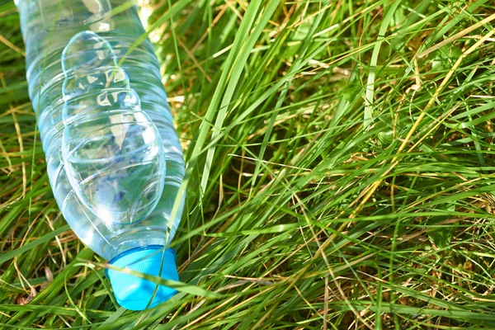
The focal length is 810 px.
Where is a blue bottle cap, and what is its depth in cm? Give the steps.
Location: (141, 286)
Edge pixels: (115, 297), (175, 253)
Apparent size = sqrt((175 - 115)**2 + (297 - 253)**2) = 74 px
Actual size ~ 3.1 cm
Distance = focal length * actual size / apparent size = 810 * 3.1 / 74 = 33.9 cm
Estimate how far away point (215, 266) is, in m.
0.356
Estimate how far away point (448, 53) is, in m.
0.363
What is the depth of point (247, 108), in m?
0.394
